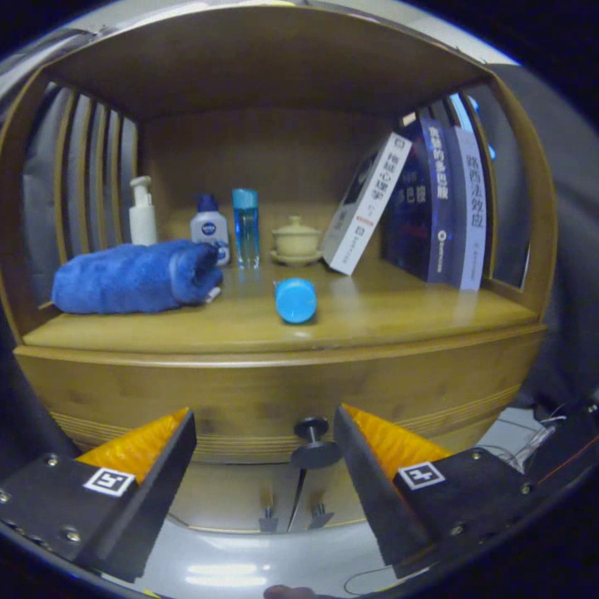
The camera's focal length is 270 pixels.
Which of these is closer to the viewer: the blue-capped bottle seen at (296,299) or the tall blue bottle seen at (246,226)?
The blue-capped bottle is closest.
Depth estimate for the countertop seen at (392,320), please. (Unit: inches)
It's 8.2 inches away.
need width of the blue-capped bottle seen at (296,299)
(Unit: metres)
0.030 metres or so.
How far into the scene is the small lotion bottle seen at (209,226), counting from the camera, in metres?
About 0.408 metres from the camera.
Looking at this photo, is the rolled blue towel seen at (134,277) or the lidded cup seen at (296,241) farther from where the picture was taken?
The more distant is the lidded cup.
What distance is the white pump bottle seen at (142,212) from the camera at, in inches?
Roughly 14.4 inches from the viewpoint.
